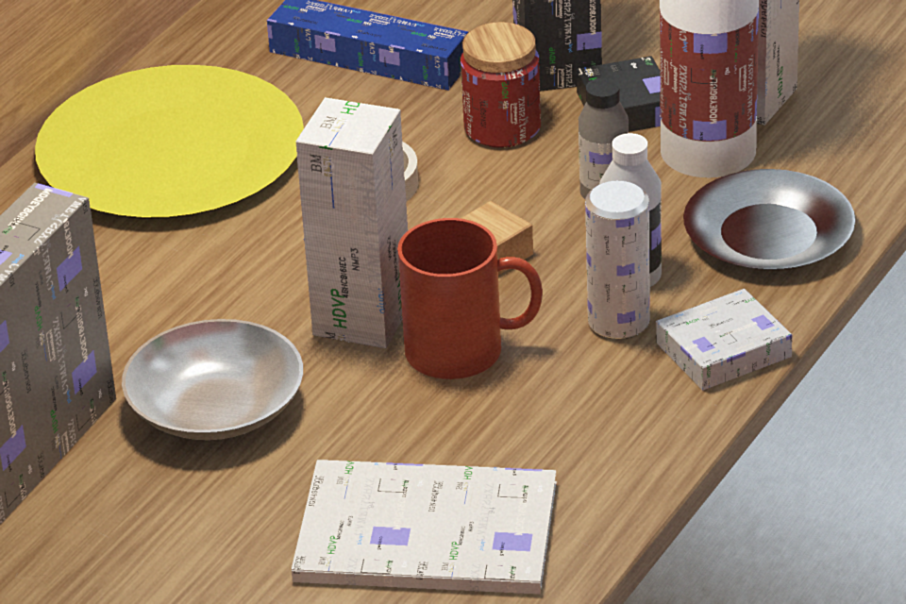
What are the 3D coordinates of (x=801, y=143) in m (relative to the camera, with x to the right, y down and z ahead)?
(0.322, -0.146, 2.969)

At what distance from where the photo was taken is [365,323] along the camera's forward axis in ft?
8.99

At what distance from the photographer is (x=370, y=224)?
2.67 m

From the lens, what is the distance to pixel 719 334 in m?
2.71

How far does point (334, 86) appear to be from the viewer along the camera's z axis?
308.0cm

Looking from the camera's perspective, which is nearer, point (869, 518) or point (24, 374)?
point (24, 374)

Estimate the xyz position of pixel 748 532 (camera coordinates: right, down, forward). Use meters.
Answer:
(0.325, 0.254, 3.533)

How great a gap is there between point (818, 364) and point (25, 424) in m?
1.41

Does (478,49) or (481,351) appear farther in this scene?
(478,49)

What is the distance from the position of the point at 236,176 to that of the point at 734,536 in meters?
0.85

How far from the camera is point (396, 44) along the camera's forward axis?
306.3 cm

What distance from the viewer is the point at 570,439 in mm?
2645

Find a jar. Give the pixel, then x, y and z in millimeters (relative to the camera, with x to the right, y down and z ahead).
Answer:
[500,85], at (44, -198, 2936)

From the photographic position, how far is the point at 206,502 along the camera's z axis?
2.60 metres

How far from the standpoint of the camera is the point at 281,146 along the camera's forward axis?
2.98m

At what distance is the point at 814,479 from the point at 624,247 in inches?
38.68

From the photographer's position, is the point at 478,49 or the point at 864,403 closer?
the point at 478,49

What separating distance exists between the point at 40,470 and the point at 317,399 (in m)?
0.24
